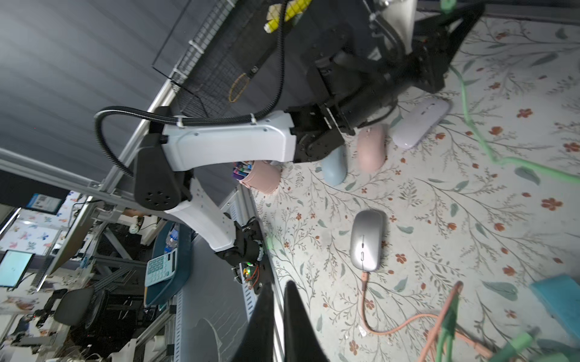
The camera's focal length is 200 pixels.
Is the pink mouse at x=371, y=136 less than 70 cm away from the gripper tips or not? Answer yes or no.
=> yes
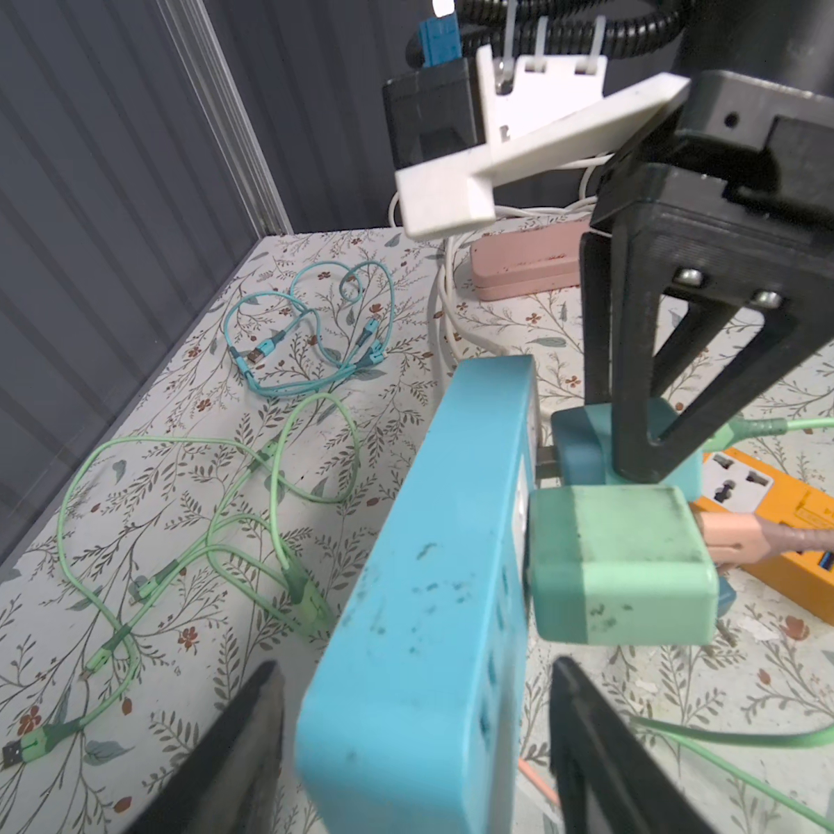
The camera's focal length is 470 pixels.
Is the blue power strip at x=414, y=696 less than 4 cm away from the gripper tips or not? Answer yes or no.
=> yes
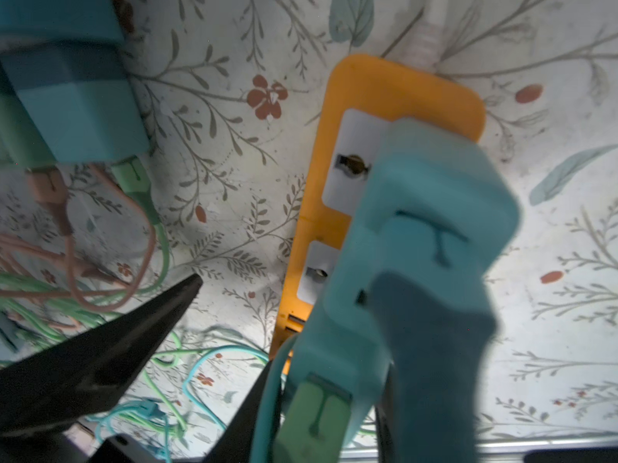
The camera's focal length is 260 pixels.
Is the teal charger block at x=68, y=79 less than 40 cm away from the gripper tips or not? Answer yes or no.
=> yes
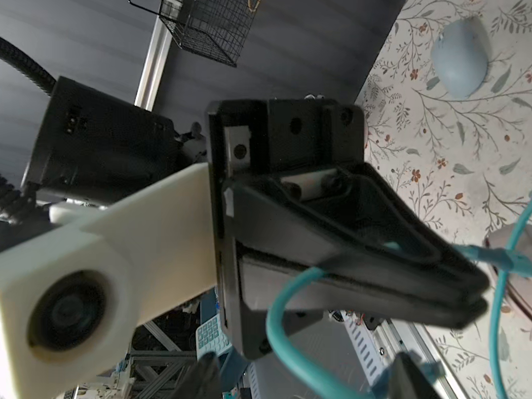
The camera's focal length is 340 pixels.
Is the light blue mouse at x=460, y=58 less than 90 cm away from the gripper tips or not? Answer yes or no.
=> yes
